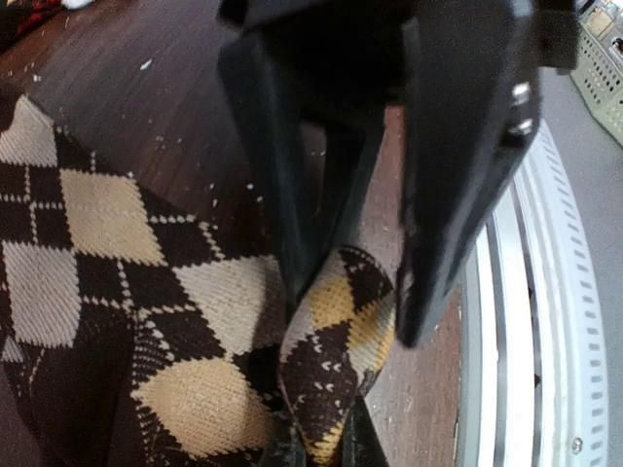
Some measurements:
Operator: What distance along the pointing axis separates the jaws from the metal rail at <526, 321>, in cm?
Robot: 5.6 cm along the approach axis.
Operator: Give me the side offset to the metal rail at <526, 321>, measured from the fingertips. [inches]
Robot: Maybe 4.3 in to the right.
